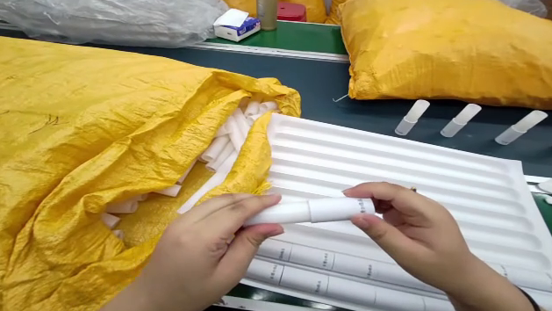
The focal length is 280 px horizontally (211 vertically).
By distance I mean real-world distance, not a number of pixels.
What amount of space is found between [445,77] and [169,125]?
0.525m

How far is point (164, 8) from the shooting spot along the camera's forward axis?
575 mm

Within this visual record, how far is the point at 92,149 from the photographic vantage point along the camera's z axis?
40.0cm

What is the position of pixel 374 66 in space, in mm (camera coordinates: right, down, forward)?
(198, -235, 510)

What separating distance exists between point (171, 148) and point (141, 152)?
39 millimetres

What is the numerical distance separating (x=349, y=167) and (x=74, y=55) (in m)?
0.576

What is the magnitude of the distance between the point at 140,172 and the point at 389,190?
0.327 metres

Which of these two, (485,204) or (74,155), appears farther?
(485,204)

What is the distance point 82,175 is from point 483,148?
66.6 cm

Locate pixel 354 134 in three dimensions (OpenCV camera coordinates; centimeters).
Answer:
(13.8, -4.9, 47.5)

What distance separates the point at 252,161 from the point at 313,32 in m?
0.784

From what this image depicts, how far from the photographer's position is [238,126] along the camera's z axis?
46.7 cm

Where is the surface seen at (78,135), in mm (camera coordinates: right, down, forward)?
(-266, -39, 381)

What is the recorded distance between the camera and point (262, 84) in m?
0.443

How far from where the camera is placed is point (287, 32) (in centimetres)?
85.6

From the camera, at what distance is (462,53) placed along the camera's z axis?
470 mm

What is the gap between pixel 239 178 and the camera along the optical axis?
0.355m

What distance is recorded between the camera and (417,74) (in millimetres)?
502

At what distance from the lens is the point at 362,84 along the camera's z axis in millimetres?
529
